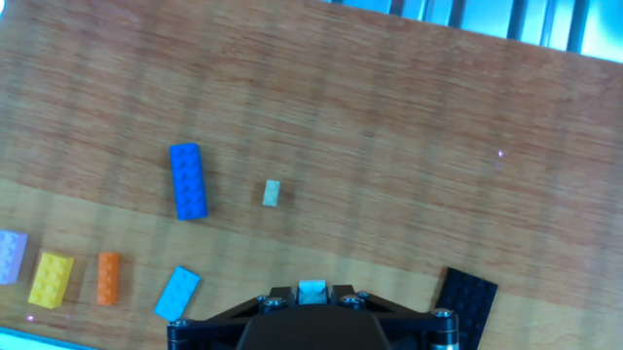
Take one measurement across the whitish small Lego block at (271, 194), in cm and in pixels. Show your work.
Actual span ≈ 1.6 cm
Endpoints: (270, 205), (273, 180)
Span in pixels = √((273 − 270)² + (205 − 180)²) = 25 px
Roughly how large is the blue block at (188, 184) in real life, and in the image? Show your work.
Actual span ≈ 4.8 cm
Endpoints: (184, 144), (193, 219)
Span in pixels = √((193 − 184)² + (219 − 144)²) = 76 px
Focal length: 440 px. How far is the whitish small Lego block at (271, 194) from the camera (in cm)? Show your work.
Depth = focal length × actual span ÷ span in pixels = 440 × 1.6 ÷ 25 = 28.2 cm
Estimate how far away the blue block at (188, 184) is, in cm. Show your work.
Depth = focal length × actual span ÷ span in pixels = 440 × 4.8 ÷ 76 = 27.8 cm
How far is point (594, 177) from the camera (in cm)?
28.5
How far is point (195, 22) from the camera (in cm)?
29.7
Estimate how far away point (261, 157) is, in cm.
29.0
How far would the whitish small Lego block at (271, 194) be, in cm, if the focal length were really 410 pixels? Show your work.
Depth = focal length × actual span ÷ span in pixels = 410 × 1.6 ÷ 25 = 26.2 cm
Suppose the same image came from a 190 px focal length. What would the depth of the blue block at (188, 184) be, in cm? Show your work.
Depth = focal length × actual span ÷ span in pixels = 190 × 4.8 ÷ 76 = 12.0 cm
